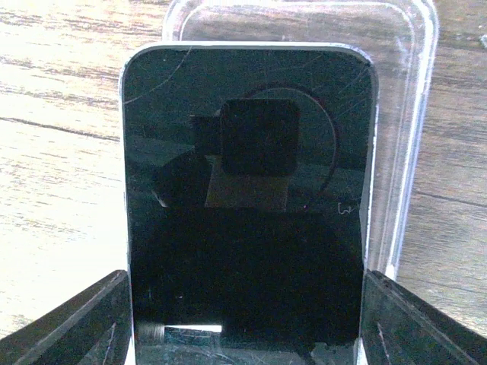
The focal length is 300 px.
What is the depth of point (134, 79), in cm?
8.1
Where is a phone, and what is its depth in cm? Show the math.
Pixel: (249, 146)
Edge pixels: (126, 203), (368, 203)
Apparent span = 368 - 126 = 242 px
Actual span ≈ 7.1 cm
Distance from the camera = focal length × actual span / apparent span = 300 × 7.1 / 242 = 8.8 cm
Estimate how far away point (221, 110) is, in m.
0.086
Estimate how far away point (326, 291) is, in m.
0.089
